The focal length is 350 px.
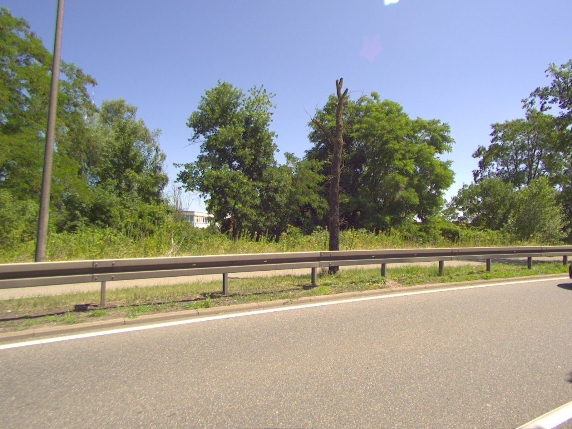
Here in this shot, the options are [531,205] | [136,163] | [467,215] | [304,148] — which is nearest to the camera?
[136,163]

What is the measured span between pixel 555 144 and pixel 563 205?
13506 millimetres

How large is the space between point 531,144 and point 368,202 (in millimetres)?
24326

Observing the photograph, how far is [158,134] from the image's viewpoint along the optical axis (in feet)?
91.7

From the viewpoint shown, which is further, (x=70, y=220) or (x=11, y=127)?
(x=70, y=220)

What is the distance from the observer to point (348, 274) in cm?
810

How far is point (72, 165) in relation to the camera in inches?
758

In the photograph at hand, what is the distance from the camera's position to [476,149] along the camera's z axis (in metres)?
41.0

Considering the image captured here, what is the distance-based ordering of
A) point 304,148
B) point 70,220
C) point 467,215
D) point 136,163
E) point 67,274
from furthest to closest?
point 467,215 > point 304,148 > point 136,163 > point 70,220 > point 67,274

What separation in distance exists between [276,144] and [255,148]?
1562mm

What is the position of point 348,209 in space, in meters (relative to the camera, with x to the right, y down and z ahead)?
(4.15, -0.33, 23.67)

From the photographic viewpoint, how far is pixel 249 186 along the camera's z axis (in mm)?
20778

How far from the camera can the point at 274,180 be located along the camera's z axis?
21.2 m

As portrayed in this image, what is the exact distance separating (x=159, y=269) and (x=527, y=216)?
26385mm

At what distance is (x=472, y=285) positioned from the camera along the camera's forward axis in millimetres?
8001

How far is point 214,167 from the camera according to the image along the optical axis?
72.3ft

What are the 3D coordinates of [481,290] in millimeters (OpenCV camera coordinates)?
(4041, 1509, 7414)

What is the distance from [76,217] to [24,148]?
5385 mm

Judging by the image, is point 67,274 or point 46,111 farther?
point 46,111

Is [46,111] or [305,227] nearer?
[46,111]

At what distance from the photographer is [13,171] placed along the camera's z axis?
16.7 metres

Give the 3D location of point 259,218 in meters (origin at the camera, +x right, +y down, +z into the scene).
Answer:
(-1.56, 0.26, 20.58)

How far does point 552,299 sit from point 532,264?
523 cm
